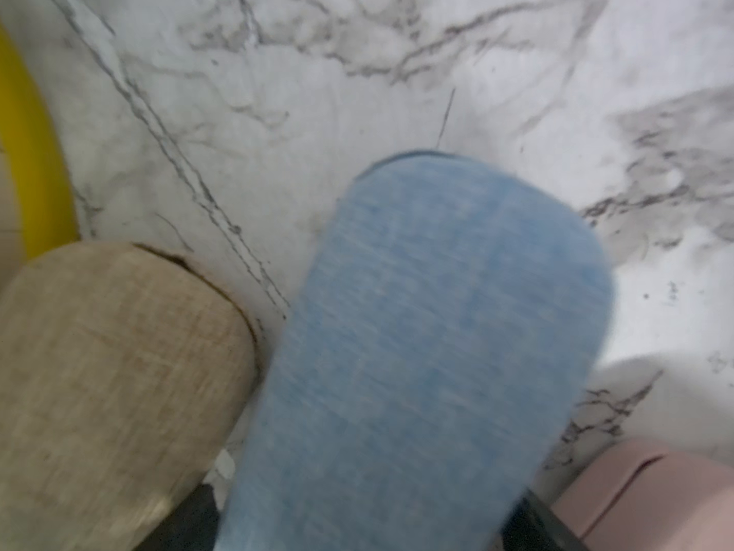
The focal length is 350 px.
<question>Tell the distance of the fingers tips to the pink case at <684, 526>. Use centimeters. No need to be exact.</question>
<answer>I'd put it at 8 cm.</answer>
